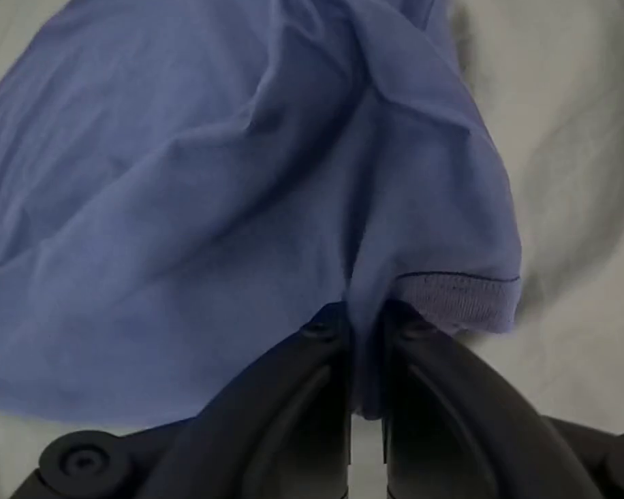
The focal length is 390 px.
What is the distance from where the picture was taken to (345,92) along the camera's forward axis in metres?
0.132

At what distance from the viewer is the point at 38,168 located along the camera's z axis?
0.253 meters

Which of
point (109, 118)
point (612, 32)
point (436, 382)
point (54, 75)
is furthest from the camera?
point (54, 75)

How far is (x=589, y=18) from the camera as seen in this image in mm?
107

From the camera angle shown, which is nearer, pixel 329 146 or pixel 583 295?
pixel 583 295

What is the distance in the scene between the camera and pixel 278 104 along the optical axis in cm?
13.6

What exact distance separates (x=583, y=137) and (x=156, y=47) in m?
0.238

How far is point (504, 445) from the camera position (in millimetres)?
55

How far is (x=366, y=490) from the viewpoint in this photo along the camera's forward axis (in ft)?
0.425

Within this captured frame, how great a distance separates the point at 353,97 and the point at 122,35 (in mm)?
207

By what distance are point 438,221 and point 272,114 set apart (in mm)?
72

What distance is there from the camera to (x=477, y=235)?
11.5 cm

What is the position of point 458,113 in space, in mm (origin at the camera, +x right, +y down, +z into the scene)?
(49, -44, 116)

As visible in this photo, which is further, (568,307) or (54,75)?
(54,75)

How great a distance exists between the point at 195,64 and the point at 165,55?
0.033 m

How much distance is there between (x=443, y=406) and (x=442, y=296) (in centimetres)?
5.5

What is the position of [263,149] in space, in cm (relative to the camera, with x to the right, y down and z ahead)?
(-1.9, -3.7, 14.3)

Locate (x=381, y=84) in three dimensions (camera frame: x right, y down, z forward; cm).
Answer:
(2.4, -5.7, 12.3)

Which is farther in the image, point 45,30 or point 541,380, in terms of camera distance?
point 45,30

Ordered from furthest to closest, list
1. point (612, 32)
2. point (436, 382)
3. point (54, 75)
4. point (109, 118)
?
point (54, 75) > point (109, 118) > point (612, 32) > point (436, 382)

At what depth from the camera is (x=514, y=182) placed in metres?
0.119

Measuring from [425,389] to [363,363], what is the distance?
1.08 inches

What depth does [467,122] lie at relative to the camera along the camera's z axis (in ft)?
0.377
